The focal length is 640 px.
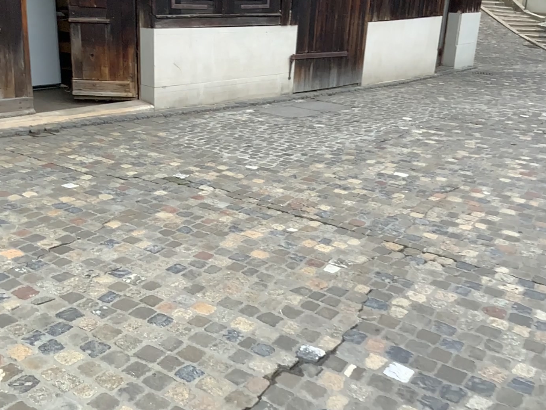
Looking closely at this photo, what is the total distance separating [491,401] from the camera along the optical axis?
2.28m

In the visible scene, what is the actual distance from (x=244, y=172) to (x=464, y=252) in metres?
1.82

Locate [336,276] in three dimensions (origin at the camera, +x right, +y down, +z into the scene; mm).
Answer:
(309, 347, 3137)

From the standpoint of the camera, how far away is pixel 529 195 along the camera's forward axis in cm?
456

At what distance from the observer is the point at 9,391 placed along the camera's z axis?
2139 millimetres

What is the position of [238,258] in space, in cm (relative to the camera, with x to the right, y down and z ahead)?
(-18, 27, 327)

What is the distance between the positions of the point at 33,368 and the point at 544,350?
6.47 ft

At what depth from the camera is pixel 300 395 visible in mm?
2246

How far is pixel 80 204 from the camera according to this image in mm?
3831

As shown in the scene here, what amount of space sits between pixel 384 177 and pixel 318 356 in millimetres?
2551

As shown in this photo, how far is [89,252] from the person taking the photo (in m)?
3.21

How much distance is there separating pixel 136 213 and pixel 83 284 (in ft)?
3.08

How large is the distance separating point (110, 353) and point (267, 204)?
1.86 meters

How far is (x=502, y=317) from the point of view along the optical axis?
2.83 metres

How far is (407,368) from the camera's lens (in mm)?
2431

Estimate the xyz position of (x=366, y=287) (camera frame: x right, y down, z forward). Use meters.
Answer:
(0.44, 0.39, 3.04)

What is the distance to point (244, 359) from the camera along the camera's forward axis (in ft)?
7.94
